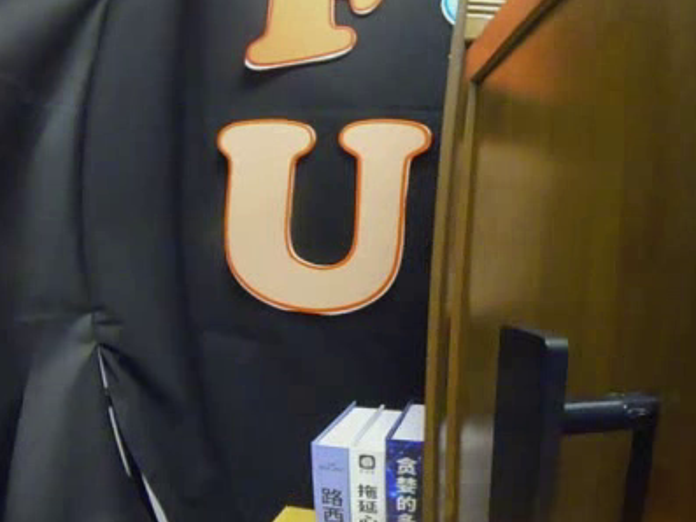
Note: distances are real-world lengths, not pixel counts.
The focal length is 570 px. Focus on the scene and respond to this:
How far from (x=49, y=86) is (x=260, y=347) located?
587mm

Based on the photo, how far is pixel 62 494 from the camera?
27.47 inches

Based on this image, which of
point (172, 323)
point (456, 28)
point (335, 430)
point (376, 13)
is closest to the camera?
point (456, 28)

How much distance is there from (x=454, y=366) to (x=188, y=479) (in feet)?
2.380

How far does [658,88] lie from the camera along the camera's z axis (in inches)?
5.17

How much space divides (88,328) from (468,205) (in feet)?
2.298

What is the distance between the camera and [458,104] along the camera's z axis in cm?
36.9

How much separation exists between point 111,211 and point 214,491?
0.554 metres

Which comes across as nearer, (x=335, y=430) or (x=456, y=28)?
(x=456, y=28)

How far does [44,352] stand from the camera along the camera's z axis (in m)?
0.742

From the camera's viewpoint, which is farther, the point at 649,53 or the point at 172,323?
the point at 172,323

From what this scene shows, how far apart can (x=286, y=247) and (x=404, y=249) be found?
0.175 m

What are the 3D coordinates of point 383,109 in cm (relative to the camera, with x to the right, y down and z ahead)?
(4.3, -24.8, 78.6)

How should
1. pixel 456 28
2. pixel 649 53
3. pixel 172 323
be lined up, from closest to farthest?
pixel 649 53, pixel 456 28, pixel 172 323

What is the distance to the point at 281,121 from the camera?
81.8cm

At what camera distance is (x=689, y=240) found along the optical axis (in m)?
0.117

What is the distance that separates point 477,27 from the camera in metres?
0.353

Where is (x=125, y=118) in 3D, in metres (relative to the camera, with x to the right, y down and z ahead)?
(-0.384, -0.260, 0.859)

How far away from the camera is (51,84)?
0.782 meters

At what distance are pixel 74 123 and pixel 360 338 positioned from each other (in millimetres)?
607

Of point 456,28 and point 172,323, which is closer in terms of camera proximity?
point 456,28

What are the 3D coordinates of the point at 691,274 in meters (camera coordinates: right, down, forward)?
(0.081, 0.004, 0.115)

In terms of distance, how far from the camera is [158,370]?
0.865m
